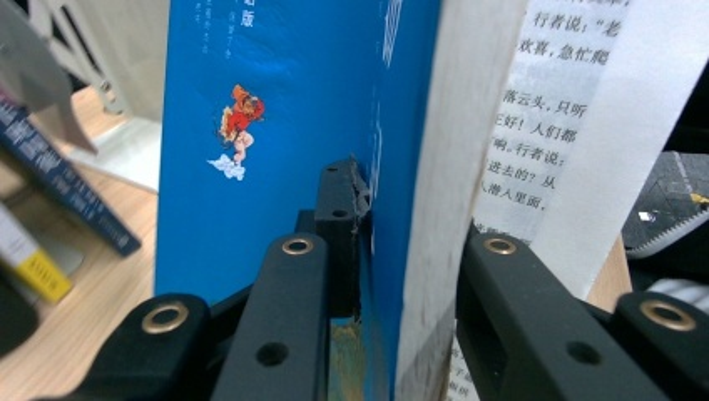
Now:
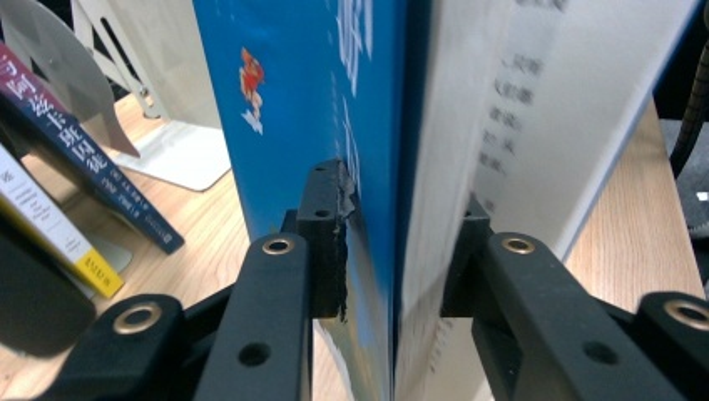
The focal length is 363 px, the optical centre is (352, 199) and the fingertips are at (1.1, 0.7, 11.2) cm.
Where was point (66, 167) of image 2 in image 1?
[11, 163]
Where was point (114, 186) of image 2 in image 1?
[66, 185]
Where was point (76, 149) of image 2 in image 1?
[24, 147]
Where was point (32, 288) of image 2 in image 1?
out of view
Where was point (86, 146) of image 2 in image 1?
[36, 143]
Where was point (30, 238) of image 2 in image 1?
out of view
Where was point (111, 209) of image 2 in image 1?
[61, 209]
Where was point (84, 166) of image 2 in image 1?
[33, 165]
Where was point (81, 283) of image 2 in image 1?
[23, 286]
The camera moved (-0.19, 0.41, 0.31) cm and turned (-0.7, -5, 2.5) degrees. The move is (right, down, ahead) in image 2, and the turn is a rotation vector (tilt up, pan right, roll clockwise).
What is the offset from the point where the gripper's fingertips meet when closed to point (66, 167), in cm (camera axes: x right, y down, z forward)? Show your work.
In image 1: (11, 163)
Lens distortion: small
Without the rotation = (11, 163) rotated by (0.7, 5, -2.5) degrees = (65, 174)
Disparity in y = 174 - 167 = 7 px, too small to triangulate
Estimated depth ≈ 23.0 cm
Right of the camera ≈ -18.4 cm
Down from the camera ≈ -2.0 cm
Offset = (right, down, depth) - fingertips = (-18.4, -2.0, 23.0) - (1.1, 0.7, 11.2) = (-19.5, -2.7, 11.8) cm
If I closed now, would that point be between the fingertips? no
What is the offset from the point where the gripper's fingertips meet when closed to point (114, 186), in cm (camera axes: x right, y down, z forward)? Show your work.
In image 1: (66, 185)
Lens distortion: small
Without the rotation = (66, 185) rotated by (0.7, 5, -2.5) degrees = (114, 193)
Disparity in y = 193 - 186 = 7 px, too small to triangulate
Estimated depth ≈ 21.6 cm
Right of the camera = (x - centre x) × depth / focal length = (114 - 352) × 21.6 / 363 = -14.2 cm
Down from the camera = (y - centre y) × depth / focal length = (186 - 199) × 21.6 / 363 = -0.8 cm
Offset = (right, down, depth) - fingertips = (-14.2, -0.8, 21.6) - (1.1, 0.7, 11.2) = (-15.3, -1.5, 10.4) cm
If I closed now, would that point be between the fingertips? no
